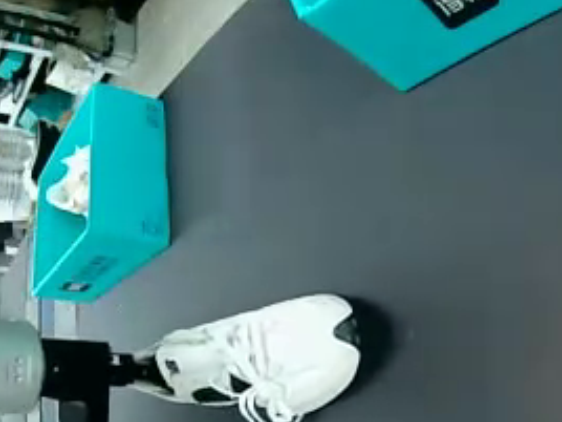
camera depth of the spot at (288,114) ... 532 mm
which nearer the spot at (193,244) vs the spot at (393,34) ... the spot at (393,34)
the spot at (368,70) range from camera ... 453 mm
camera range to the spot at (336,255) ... 434 mm
